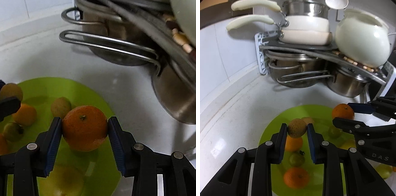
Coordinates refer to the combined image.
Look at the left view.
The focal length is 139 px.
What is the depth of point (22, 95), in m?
0.138
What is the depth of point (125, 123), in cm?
19.3
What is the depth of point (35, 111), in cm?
18.0
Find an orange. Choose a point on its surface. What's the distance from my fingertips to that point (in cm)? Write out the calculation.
Where the fingertips would meet: at (85, 121), depth ~ 12.9 cm
Orange: at (84, 128), depth ~ 10.3 cm
Forward = object depth - fingertip depth = 10.3 - 12.9 = -2.6 cm
Right of the fingertips ~ -0.1 cm
Down from the fingertips ~ -0.2 cm
Distance = sqrt(forward**2 + right**2 + down**2) = sqrt((-2.6)**2 + (-0.1)**2 + (-0.2)**2) = 2.6 cm
